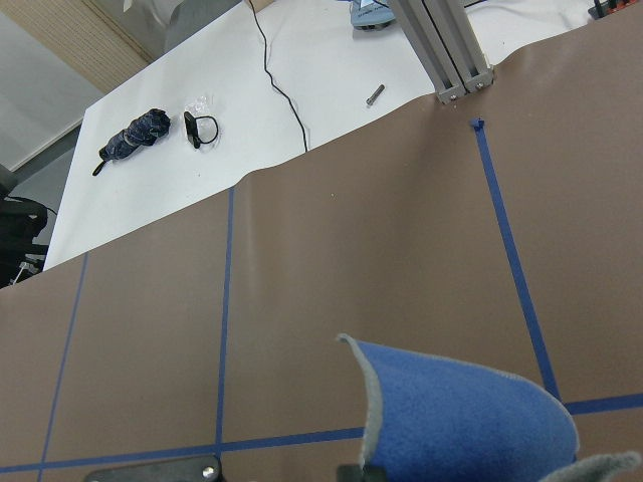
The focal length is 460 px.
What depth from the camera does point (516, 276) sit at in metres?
0.465

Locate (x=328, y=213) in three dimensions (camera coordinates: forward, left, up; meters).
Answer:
(0.635, -0.007, 0.036)

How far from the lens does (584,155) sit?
47.4 cm

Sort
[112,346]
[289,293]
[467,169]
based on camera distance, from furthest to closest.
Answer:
[112,346] > [289,293] > [467,169]

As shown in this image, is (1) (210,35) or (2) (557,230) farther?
(1) (210,35)

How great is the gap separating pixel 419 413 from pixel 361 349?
3.8 centimetres

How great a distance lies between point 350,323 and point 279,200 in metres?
0.238

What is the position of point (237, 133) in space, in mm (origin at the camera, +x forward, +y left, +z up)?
(1010, 185, 232)

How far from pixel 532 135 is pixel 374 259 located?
0.226m

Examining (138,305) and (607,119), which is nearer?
(607,119)

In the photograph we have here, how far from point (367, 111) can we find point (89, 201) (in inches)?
33.65

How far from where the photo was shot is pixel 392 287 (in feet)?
1.765

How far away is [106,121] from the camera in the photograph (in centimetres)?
140.4

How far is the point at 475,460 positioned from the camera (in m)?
0.169

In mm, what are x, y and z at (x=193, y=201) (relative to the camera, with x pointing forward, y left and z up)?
(1004, 279, 82)

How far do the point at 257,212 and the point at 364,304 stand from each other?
252 mm

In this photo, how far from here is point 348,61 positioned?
0.900 meters

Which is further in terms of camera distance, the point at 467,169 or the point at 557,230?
the point at 467,169

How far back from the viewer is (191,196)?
1.015 meters

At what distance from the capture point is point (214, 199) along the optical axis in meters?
0.788

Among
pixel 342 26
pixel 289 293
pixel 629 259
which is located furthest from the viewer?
pixel 342 26

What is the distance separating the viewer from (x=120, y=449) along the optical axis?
2.251 feet

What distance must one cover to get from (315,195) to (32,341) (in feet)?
2.304
